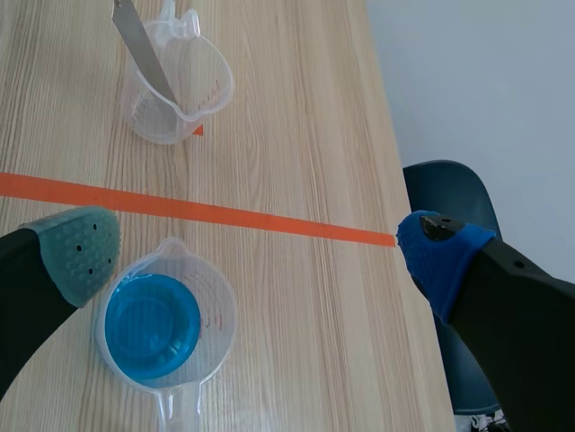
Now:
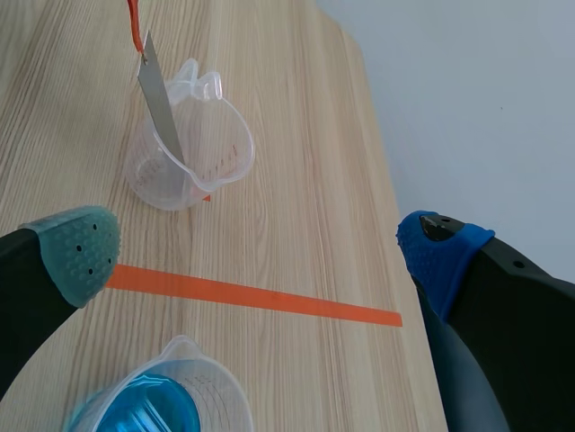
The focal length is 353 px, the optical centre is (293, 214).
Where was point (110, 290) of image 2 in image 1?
[119, 212]
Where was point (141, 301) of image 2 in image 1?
[146, 220]
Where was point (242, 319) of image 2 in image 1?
[237, 237]
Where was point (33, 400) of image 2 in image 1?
hidden
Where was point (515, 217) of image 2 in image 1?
[526, 143]
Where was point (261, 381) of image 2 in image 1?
[257, 288]
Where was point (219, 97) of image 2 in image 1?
[198, 35]
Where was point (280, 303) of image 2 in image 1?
[273, 224]
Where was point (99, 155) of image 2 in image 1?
[97, 98]
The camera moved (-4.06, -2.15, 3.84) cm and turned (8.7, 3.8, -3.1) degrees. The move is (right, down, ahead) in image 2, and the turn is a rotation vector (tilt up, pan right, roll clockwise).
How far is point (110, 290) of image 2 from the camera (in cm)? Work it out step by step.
In image 1: (119, 212)
Lens distortion: small
With the camera's turn undone = (119, 212) rotated by (-8.7, -3.8, 3.1) degrees = (86, 256)
Disparity in y = 256 - 290 = -34 px
Pixels from centre = 256 - 214 = 42 px
Depth = (focal length * move down - pixels from centre * move ahead) / disparity = (353 * (-2.15) - 42 * 3.84) / (-34) = (-758.95 - 161.28) / (-34) = -920.23 / (-34) = 27.1 cm
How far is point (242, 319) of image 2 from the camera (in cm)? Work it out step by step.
In image 1: (237, 237)
Lens distortion: small
With the camera's turn undone = (237, 237) rotated by (-8.7, -3.8, 3.1) degrees = (209, 289)
Disparity in x = 209 - 242 = -33 px
Pixels from centre = 209 - 293 = -84 px
Depth = (focal length * move right - pixels from centre * move ahead) / disparity = (353 * (-4.06) - (-84) * 3.84) / (-33) = (-1433.18 - (-322.56)) / (-33) = -1110.62 / (-33) = 33.7 cm
